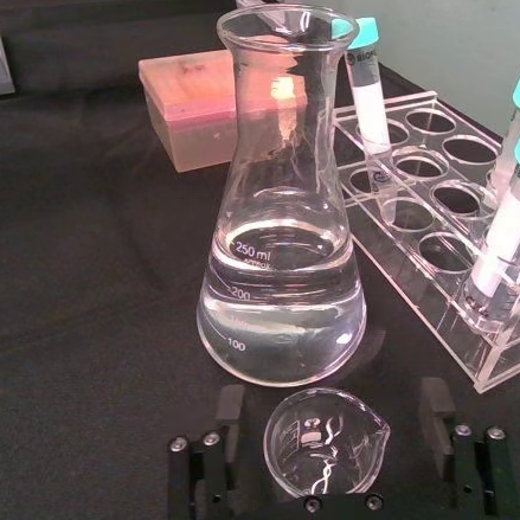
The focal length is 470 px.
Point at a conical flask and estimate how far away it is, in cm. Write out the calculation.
Location: (282, 249)
Edges: (281, 4), (281, 387)
Span in pixels = 387 - 4 = 383 px
Actual span ≈ 15.7 cm
Distance = focal length × actual span / span in pixels = 470 × 15.7 / 383 = 19.3 cm
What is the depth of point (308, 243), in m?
0.186
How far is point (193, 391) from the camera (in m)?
0.214
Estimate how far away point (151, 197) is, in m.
0.320
